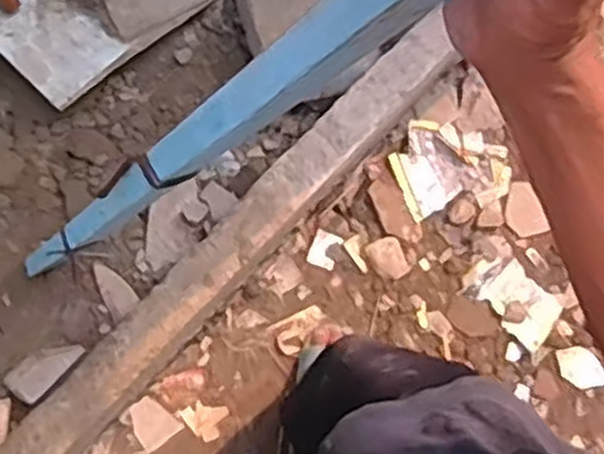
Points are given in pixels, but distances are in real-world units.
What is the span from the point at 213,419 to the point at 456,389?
841 millimetres

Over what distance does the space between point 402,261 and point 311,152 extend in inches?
15.27

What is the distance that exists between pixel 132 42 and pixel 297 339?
0.63 m

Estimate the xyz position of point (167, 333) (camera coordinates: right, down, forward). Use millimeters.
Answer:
(-206, 163, 1219)

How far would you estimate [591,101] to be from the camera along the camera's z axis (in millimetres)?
369

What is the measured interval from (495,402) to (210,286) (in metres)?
0.65

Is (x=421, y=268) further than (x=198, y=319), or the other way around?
(x=421, y=268)

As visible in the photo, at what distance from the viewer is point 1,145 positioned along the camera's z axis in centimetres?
135.4

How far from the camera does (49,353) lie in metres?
1.24

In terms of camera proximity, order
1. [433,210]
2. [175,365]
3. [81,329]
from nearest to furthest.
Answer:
1. [81,329]
2. [175,365]
3. [433,210]

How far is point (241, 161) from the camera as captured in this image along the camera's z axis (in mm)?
1396

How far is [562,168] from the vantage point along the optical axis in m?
0.39

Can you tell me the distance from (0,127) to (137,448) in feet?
2.05

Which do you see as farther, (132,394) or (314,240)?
(314,240)

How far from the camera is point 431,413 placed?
693 mm

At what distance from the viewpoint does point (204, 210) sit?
1.38 metres

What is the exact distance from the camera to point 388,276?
5.283 ft

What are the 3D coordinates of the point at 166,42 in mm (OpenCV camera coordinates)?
(-251, -342, 1461)

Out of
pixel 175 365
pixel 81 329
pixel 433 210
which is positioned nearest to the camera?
pixel 81 329

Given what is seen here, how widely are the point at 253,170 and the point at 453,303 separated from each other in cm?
51.4

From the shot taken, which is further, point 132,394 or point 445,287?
point 445,287

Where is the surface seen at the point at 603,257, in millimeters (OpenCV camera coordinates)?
(144, 14, 405)

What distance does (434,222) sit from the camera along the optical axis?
1.64 metres
